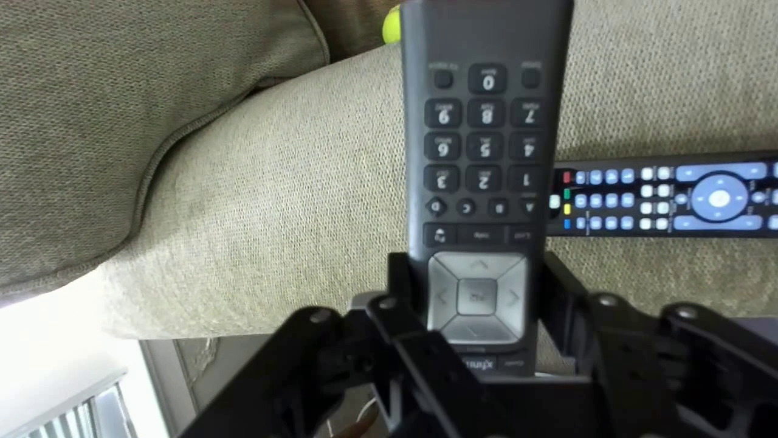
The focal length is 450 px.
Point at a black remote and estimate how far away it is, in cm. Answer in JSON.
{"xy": [484, 47], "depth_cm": 12.6}
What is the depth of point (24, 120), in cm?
34.4
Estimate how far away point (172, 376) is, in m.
0.919
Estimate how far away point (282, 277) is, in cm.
41.6
